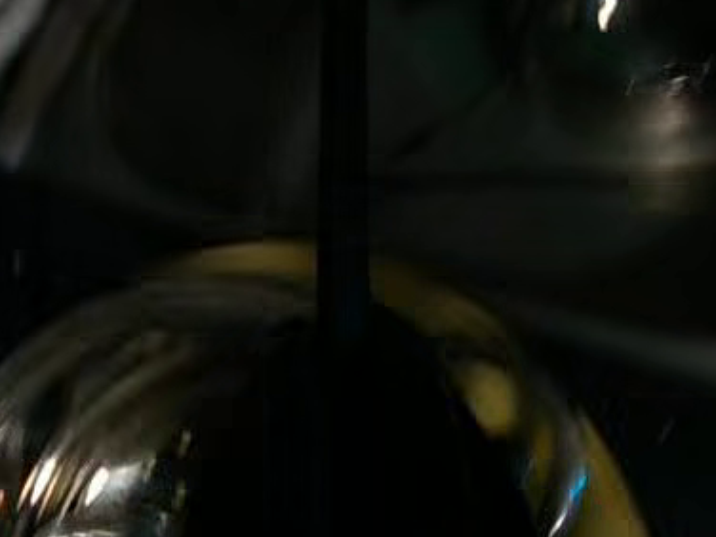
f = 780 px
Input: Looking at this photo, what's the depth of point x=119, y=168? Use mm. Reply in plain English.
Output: The depth of point x=119, y=168 is 342 mm.
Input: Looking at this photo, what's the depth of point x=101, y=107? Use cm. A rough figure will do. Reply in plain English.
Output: The camera sees point x=101, y=107 at a depth of 36 cm.
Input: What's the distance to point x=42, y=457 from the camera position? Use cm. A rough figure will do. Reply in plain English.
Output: The distance from the camera to point x=42, y=457 is 22 cm.
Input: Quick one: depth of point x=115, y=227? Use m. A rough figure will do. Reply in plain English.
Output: The camera sees point x=115, y=227 at a depth of 0.32 m.
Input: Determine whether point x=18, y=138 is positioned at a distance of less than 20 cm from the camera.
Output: No.
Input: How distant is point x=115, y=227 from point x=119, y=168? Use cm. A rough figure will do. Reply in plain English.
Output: The direct distance between point x=119, y=168 and point x=115, y=227 works out to 4 cm.
